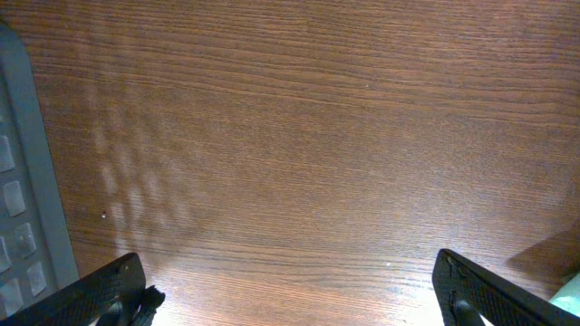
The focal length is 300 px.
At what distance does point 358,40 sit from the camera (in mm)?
226

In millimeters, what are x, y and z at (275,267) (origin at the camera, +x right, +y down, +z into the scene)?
(-15, 99, 280)

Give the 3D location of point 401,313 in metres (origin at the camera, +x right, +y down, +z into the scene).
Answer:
(0.105, 0.143, 0.277)

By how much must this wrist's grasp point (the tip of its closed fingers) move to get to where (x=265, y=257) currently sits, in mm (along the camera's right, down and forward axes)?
(-23, 56, 184)

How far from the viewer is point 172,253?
0.289 meters

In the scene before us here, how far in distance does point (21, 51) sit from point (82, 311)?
11.53 inches

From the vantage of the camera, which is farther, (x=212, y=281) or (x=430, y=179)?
(x=212, y=281)

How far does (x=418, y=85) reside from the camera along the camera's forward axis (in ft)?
0.751

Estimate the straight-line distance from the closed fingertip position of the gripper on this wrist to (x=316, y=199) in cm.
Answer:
16.6

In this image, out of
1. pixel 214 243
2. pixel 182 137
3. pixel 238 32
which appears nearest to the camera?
pixel 238 32

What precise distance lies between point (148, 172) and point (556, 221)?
0.356 metres

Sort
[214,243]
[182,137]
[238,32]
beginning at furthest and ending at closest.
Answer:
[214,243] > [182,137] > [238,32]

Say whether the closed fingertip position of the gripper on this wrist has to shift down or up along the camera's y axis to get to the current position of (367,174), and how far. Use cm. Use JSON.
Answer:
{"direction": "up", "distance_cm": 2.5}

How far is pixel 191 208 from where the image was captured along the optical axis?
0.276 metres

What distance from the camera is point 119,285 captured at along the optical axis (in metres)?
0.082

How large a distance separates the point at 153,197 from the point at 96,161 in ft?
0.208

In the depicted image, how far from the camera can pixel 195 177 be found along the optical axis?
0.878ft

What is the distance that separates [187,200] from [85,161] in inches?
4.11

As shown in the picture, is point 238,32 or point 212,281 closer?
point 238,32

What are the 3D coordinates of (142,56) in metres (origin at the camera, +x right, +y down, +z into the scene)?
(-0.126, -0.091, 0.248)

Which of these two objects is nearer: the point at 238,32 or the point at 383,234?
the point at 238,32

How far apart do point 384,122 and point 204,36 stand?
16.2 centimetres

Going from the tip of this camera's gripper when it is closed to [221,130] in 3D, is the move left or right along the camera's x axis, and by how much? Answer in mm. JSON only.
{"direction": "left", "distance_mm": 59}

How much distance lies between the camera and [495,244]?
251mm

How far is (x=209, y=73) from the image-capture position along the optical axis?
24.5 centimetres

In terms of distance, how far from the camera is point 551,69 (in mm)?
216

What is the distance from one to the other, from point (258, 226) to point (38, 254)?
0.628 ft
